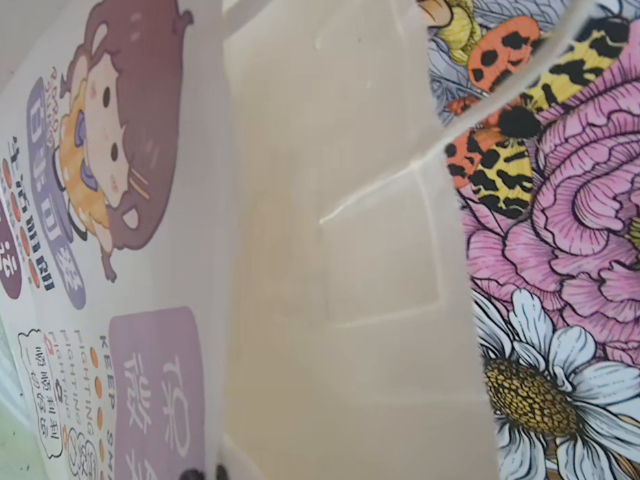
Between pixel column 497, row 66 and pixel column 543, row 335, the one more in the foreground is pixel column 497, row 66.
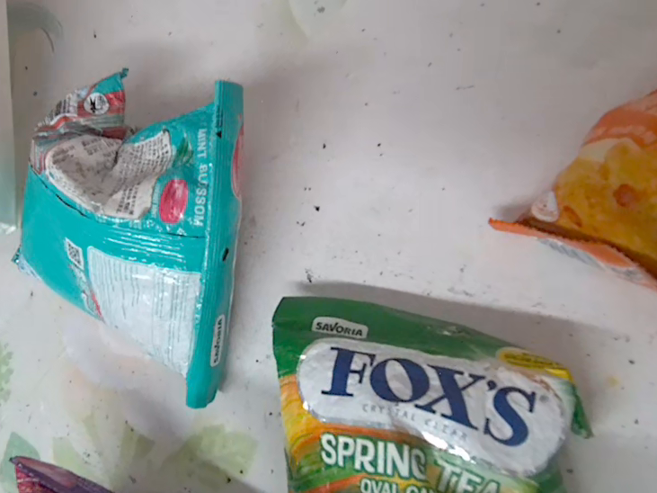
Between pixel column 415, row 138 and pixel column 592, row 159, the one more in the foreground is pixel column 592, row 159.
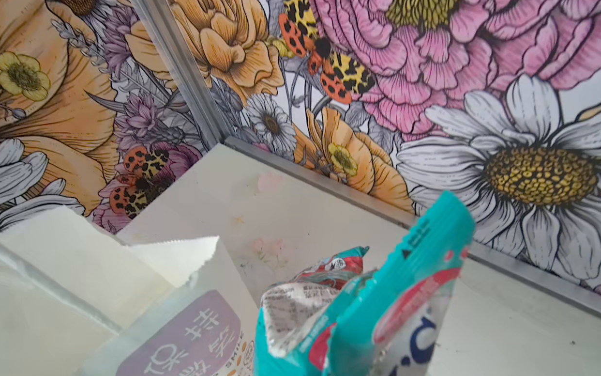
Between pixel column 151, row 355 and pixel column 374, row 91, the one more in the foreground is pixel column 151, row 355.
